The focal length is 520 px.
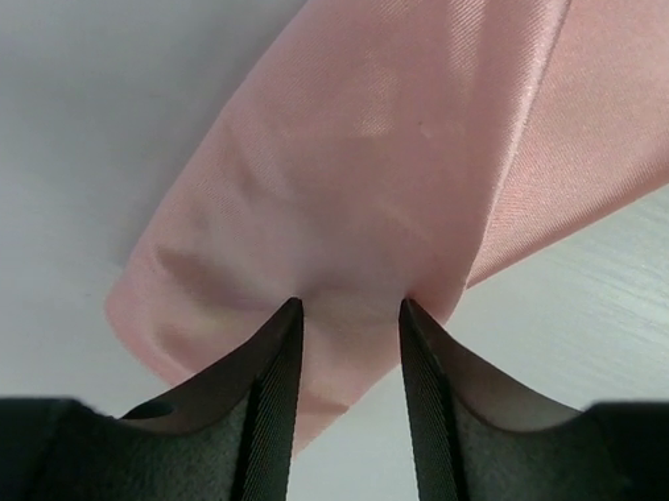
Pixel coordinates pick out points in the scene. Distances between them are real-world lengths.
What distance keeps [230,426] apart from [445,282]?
0.099m

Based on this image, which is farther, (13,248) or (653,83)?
(13,248)

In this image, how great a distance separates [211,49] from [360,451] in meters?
0.159

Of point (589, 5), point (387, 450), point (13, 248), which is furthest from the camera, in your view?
point (387, 450)

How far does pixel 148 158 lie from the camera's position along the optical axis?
0.146 m

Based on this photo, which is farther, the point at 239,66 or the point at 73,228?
the point at 73,228

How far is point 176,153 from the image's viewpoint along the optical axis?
0.145m

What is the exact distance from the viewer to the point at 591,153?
13.5cm

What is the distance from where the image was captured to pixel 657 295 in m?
0.165

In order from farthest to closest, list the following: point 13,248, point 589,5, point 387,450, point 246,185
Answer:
point 387,450
point 13,248
point 246,185
point 589,5

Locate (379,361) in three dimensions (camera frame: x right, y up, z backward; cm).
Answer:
(1.5, -3.7, -17.1)

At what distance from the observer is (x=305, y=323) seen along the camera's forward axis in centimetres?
16.4

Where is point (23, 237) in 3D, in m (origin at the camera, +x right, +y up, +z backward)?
(-0.094, 0.004, -0.161)

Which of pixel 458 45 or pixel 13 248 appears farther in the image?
pixel 13 248

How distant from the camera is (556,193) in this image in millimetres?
141

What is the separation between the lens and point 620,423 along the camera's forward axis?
0.033 metres

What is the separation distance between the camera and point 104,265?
0.541 feet

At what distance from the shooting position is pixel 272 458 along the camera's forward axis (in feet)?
0.314

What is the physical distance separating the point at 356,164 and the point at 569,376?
0.381 feet

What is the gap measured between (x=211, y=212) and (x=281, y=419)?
65 mm

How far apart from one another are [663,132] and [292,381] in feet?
0.375

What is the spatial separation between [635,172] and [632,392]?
0.315 feet

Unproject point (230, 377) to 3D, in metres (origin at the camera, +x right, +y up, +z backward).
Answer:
(-0.018, -0.022, -0.090)
